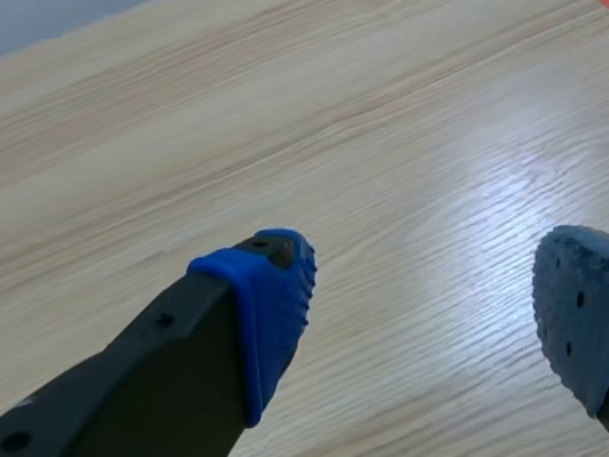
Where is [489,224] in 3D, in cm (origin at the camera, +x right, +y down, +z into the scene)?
(9.8, -0.2, 32.3)

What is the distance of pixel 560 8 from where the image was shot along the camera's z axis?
1.340 ft

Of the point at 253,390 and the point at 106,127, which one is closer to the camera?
the point at 253,390

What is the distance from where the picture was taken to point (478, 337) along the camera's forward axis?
0.945 feet

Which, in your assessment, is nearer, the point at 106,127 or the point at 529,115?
the point at 529,115

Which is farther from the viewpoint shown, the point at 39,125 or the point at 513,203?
the point at 39,125

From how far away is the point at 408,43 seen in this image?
0.421 meters

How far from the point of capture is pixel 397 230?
33.4 centimetres

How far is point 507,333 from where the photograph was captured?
286 millimetres

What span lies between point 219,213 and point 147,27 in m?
0.207

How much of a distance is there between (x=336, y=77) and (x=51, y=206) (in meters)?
0.197

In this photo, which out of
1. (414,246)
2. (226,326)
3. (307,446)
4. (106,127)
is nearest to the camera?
(226,326)

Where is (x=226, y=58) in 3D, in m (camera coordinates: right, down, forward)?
(-0.055, -0.121, 0.455)

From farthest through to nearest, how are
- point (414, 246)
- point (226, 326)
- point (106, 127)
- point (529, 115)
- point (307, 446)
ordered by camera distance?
point (106, 127)
point (529, 115)
point (414, 246)
point (307, 446)
point (226, 326)

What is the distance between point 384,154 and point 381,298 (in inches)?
3.79

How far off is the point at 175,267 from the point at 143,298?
23 millimetres

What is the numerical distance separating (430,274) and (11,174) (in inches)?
11.24

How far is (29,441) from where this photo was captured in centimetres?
7.7

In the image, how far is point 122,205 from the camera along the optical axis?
0.392m

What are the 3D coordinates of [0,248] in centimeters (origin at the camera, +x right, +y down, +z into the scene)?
(-17.9, 1.2, 39.4)

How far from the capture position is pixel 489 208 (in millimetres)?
328

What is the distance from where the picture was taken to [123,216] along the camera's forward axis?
0.386 metres

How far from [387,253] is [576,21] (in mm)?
214
